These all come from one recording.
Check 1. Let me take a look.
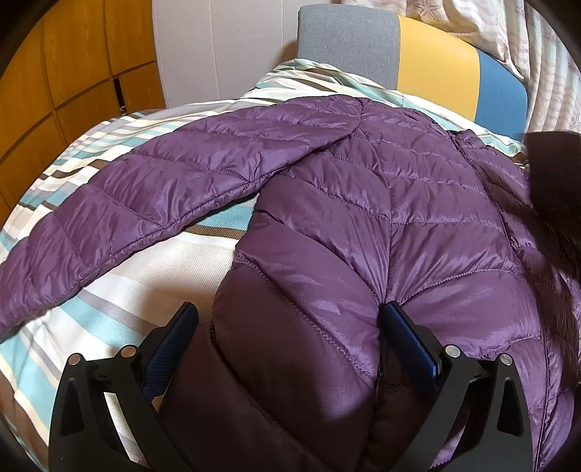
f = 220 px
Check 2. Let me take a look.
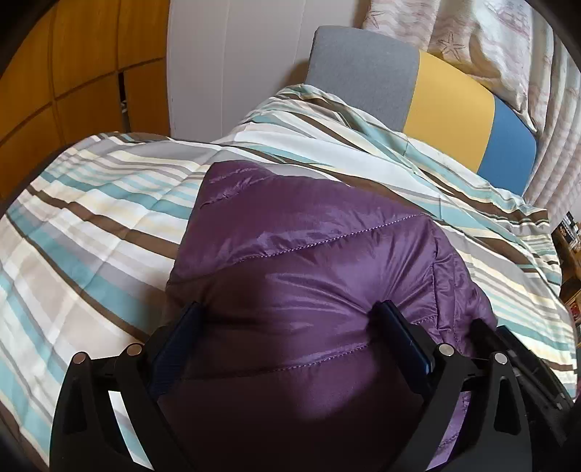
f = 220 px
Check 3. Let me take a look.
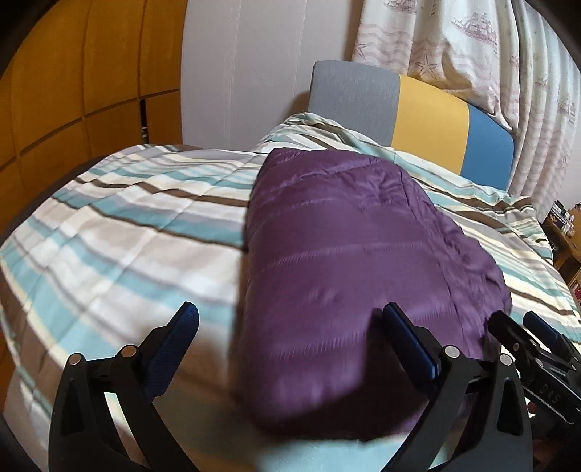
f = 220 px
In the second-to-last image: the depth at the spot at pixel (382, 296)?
About 10.8 centimetres
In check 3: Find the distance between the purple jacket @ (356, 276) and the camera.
About 12.6 centimetres
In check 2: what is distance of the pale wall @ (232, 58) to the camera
About 85.5 centimetres
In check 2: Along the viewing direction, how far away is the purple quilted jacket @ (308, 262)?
About 10.8 centimetres
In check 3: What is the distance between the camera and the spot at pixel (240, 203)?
About 31.8 centimetres
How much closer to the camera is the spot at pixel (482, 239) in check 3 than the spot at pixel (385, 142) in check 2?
27.1 centimetres
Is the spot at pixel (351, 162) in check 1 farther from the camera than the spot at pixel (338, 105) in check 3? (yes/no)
No
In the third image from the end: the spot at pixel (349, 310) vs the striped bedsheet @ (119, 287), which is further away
The striped bedsheet @ (119, 287)
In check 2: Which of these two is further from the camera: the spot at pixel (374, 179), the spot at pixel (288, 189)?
The spot at pixel (374, 179)
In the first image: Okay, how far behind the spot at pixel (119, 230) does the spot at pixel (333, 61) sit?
About 47.8 centimetres
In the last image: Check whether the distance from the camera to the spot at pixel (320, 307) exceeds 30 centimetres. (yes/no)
No
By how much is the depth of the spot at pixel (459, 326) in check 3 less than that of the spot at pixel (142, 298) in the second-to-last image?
6.0 centimetres
